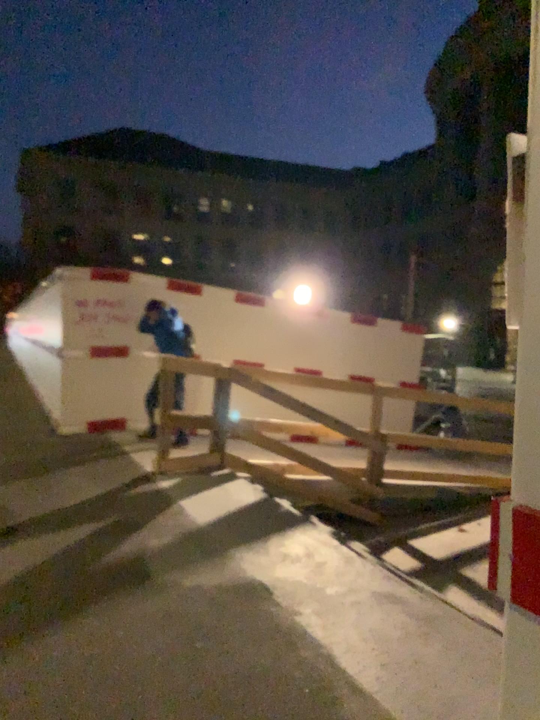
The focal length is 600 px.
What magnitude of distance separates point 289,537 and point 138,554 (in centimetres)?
93

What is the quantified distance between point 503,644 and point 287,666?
172 centimetres

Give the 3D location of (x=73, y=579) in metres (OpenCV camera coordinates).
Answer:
(-1.04, 1.21, 3.22)

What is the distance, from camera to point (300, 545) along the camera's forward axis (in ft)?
12.0

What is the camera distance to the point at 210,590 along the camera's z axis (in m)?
3.08

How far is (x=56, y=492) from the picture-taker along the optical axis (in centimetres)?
467

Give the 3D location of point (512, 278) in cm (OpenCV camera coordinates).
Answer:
(37, -11, 93)

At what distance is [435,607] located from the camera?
2.89 metres

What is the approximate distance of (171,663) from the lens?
2.43 meters

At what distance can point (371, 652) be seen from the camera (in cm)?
251

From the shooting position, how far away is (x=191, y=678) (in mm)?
2334

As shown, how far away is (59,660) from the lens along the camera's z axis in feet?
8.10

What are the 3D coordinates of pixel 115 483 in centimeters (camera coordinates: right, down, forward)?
(-125, 107, 493)

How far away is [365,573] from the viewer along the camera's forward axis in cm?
328
